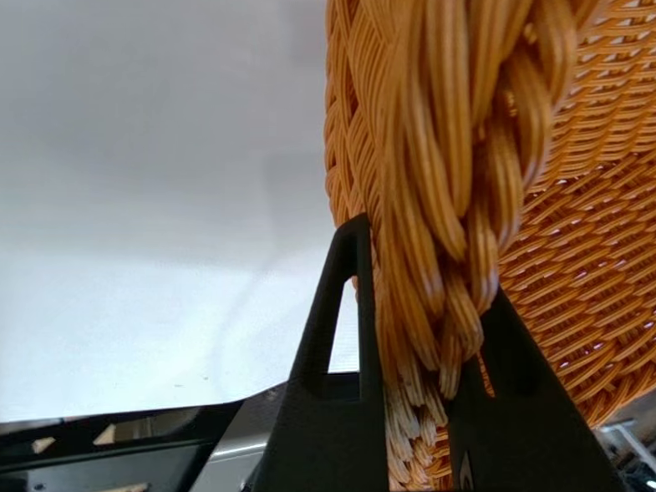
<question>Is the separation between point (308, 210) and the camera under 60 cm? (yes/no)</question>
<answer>Yes</answer>
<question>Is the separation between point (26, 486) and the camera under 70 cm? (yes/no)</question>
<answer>Yes</answer>
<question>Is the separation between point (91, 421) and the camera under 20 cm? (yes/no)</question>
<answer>No</answer>
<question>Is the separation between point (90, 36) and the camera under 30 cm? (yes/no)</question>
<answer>Yes</answer>
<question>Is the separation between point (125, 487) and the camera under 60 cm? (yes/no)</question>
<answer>Yes</answer>
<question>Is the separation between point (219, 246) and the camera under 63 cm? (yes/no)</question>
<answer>Yes</answer>
